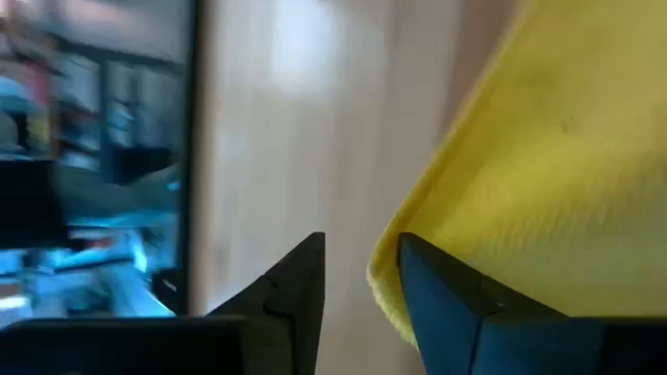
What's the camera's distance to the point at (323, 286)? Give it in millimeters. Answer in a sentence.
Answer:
The z-distance from the camera to the point at (323, 286) is 95 millimeters.
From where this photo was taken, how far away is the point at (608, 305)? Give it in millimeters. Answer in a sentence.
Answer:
The point at (608, 305) is at a depth of 130 millimeters.
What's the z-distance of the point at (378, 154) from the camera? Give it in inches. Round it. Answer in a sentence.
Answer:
The point at (378, 154) lies at roughly 8 inches from the camera.
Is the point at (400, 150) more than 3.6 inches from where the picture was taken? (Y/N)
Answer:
Y
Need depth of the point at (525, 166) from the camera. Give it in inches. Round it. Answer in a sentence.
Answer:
Measured from the camera, the point at (525, 166) is 6 inches away.
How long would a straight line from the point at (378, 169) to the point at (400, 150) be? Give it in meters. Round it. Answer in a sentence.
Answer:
Taking depth into account, the point at (378, 169) and the point at (400, 150) are 0.02 meters apart.
